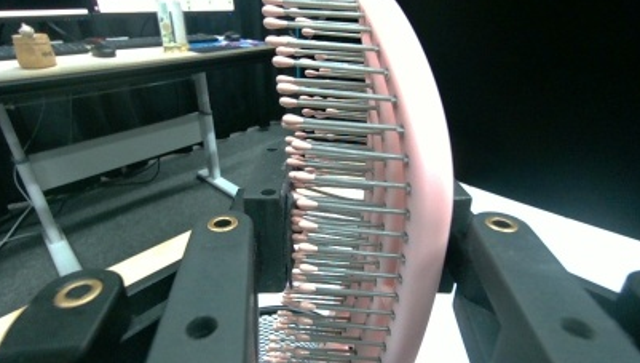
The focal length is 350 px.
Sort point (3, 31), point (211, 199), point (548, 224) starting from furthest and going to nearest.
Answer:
point (211, 199)
point (3, 31)
point (548, 224)

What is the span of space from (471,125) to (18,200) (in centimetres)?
188.6

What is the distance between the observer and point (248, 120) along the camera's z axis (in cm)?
242.2

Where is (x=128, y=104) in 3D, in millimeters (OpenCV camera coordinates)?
(-966, -386, 1738)

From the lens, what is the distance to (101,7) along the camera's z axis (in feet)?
4.107

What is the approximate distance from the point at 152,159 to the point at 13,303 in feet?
3.286

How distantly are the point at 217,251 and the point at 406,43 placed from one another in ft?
0.205

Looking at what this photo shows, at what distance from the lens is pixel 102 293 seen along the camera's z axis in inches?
2.37

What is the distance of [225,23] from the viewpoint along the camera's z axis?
6.327 feet

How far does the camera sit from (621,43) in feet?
2.257

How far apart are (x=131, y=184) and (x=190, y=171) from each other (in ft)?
1.021

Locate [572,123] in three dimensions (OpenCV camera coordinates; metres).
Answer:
(0.579, -0.132, 0.791)

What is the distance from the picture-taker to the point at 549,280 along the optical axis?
0.201 ft

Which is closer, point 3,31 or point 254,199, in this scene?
point 254,199

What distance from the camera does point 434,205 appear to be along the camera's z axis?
74 millimetres

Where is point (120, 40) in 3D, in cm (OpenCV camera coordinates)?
(-74.5, -52.4, 128.5)

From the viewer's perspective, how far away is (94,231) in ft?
4.934

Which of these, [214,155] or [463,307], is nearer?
[463,307]

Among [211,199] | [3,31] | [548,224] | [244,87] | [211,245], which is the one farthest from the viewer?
[244,87]

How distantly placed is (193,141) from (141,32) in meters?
0.525

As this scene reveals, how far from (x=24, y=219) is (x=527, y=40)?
205.1cm

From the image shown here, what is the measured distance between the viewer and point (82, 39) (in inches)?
51.01

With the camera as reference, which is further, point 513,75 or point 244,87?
point 244,87
